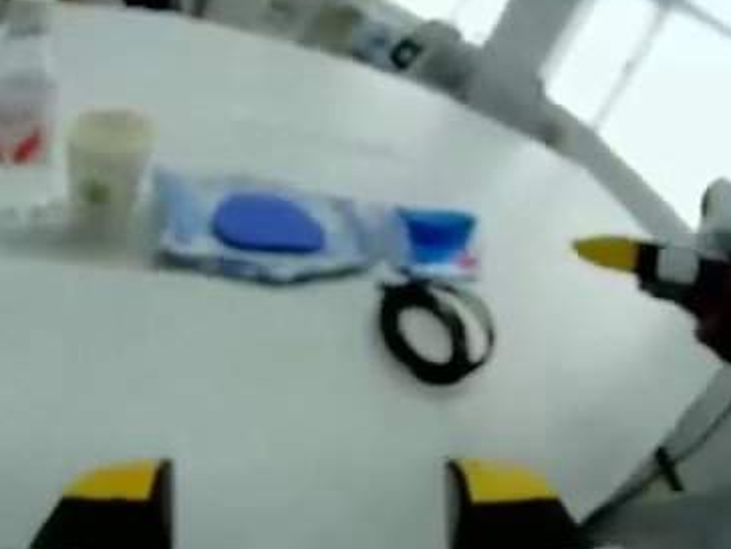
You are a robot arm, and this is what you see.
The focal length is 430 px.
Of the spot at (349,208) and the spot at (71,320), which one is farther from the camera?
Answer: the spot at (349,208)
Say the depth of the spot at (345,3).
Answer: 2.715 meters
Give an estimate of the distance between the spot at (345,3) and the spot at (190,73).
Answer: 2.727 meters
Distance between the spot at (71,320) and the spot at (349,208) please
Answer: 0.293 meters
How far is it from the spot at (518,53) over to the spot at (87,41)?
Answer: 3.049 meters
